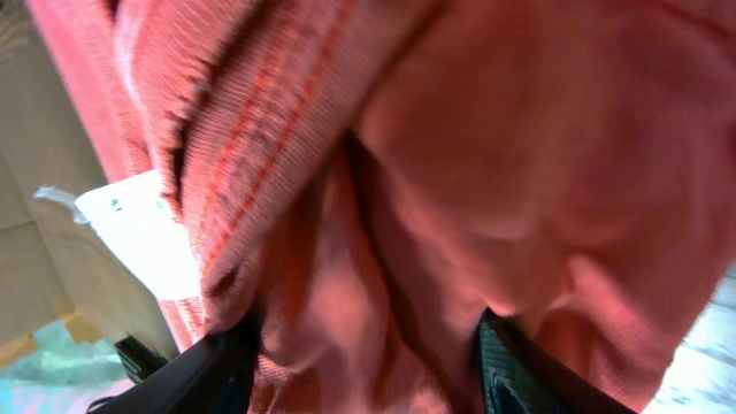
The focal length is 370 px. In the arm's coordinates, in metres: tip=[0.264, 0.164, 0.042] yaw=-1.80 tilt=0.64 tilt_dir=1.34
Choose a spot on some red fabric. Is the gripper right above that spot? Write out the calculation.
Red fabric: pixel (520, 191)
Going straight down, the gripper lands at: (363, 342)
Gap right in the image ≈ 0.025 m
Gap up in the image ≈ 0.040 m
Image right, in the arm's axes = (cos(yaw), sin(yaw)) = (cos(-1.80), sin(-1.80)) = (-0.227, -0.974)
Image up, in the arm's axes = (-sin(yaw), cos(yaw)) = (0.974, -0.227)
Move = gap right × image right + gap up × image up = 0.025 × (-0.227, -0.974) + 0.040 × (0.974, -0.227) = (0.033, -0.033) m
Target = tip + move = (0.264, 0.164) + (0.033, -0.033) = (0.297, 0.131) m
Distance to move = √(0.033² + (-0.033)²) = 0.047 m
Lined up (within 0.02 m)? 0.047 ≥ 0.02, so no
